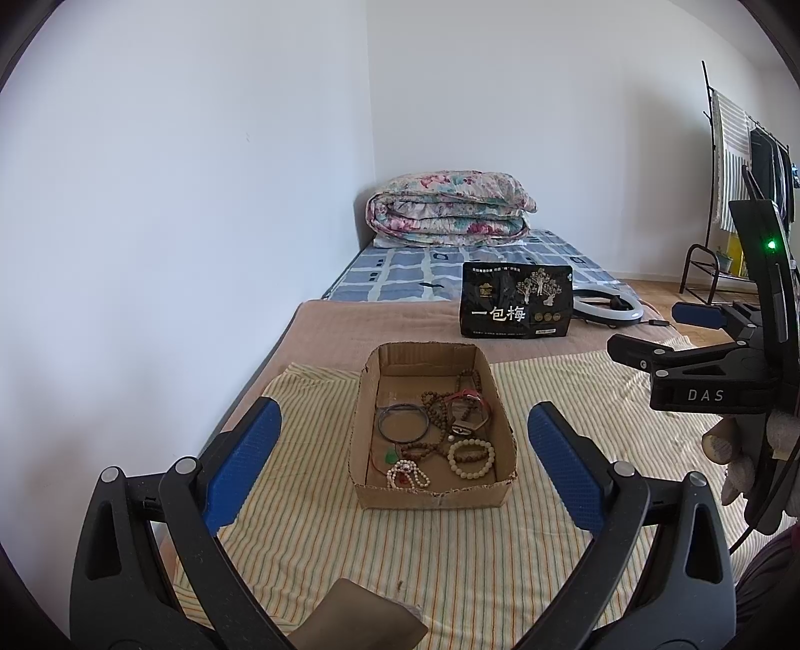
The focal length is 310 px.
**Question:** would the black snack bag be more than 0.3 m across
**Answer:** Nope.

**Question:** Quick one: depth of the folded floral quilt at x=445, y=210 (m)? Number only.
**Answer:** 1.266

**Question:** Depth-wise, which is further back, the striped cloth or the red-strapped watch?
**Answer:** red-strapped watch

